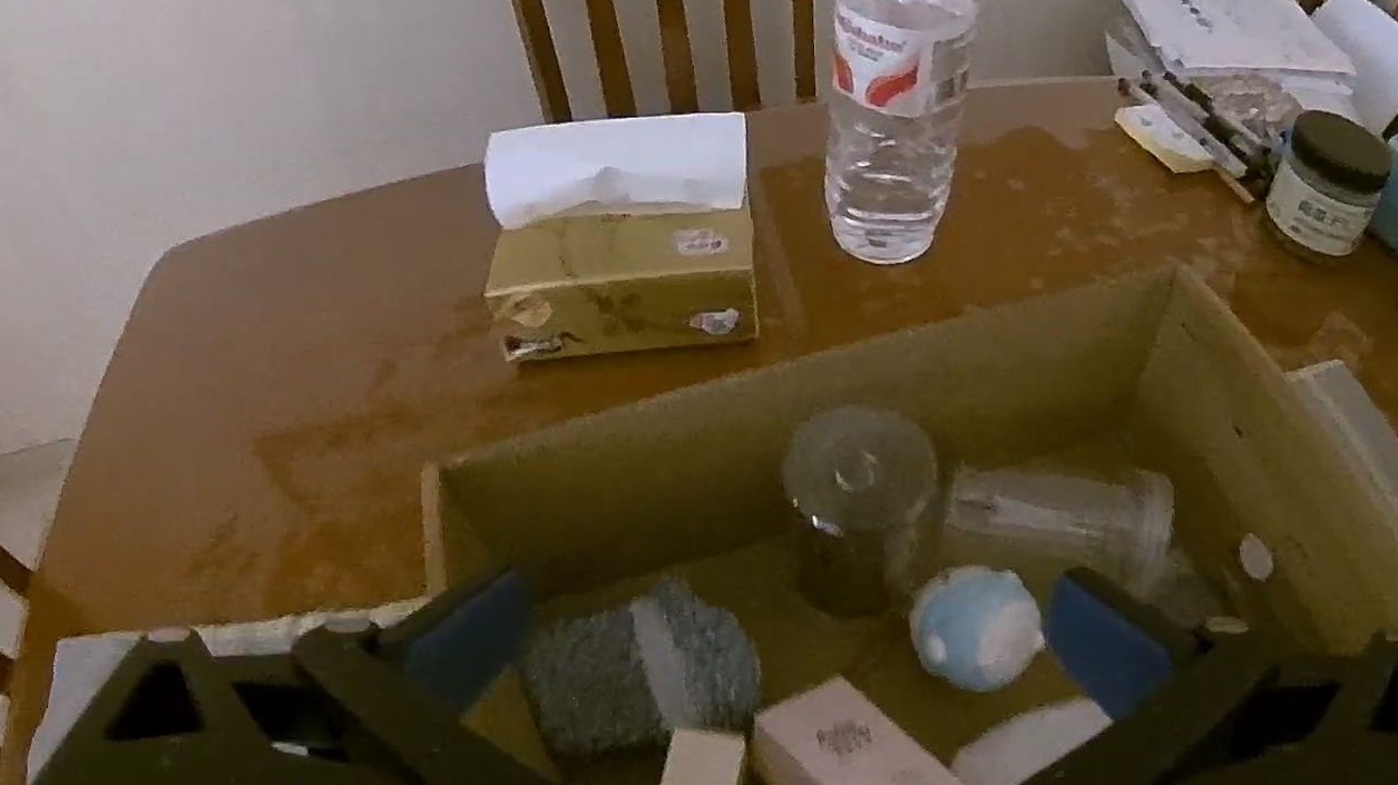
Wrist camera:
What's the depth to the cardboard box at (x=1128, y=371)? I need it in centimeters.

Depth: 33.3 centimeters.

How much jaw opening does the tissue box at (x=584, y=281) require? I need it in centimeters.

The tissue box at (x=584, y=281): about 6.8 centimeters.

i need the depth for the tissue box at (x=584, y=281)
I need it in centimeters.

Its depth is about 37.9 centimeters.

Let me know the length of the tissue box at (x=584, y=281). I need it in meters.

It's about 0.129 meters long.

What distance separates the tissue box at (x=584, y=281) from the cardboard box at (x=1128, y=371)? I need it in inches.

My estimate is 9.7 inches.

